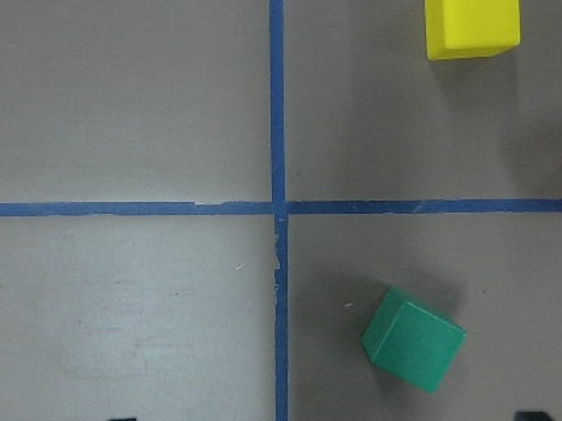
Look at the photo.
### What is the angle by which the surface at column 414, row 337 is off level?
about 1 deg

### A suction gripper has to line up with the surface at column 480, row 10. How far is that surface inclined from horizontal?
about 1 deg

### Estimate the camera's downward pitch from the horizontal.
about 84 deg

